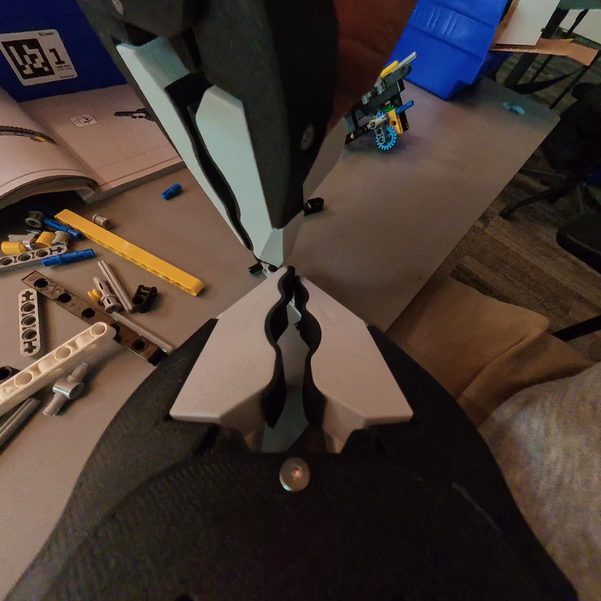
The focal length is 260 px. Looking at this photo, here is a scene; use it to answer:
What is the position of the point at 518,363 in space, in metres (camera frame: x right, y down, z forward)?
(0.170, 0.049, 0.200)

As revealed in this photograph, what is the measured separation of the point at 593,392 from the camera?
0.13 m

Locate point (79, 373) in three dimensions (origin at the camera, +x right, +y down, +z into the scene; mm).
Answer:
(-102, 34, 118)

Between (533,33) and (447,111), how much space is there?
0.12 meters

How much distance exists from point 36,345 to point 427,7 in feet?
1.67

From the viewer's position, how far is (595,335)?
3.711ft

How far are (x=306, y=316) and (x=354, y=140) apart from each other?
9.77 inches

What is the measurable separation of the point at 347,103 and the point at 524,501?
0.565 feet

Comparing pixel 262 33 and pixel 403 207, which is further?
pixel 403 207

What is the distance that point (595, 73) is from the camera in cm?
322.0

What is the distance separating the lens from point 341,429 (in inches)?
2.77

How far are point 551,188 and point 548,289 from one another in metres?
0.59

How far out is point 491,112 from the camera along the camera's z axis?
370mm

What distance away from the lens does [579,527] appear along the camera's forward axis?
0.10 m

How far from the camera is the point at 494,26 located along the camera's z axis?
28.8cm

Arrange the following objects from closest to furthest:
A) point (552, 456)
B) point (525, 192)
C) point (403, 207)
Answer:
point (552, 456), point (403, 207), point (525, 192)

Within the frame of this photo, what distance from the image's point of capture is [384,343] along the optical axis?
0.286 feet

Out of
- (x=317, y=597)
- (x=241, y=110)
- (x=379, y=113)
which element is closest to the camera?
(x=317, y=597)

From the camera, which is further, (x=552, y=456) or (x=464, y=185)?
(x=464, y=185)

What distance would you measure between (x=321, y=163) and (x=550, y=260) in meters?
1.79

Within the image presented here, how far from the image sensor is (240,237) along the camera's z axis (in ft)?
0.44

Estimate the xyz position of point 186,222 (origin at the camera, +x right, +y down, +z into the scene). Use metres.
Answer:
(-0.080, -0.055, 0.180)

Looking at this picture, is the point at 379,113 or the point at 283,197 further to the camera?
the point at 379,113
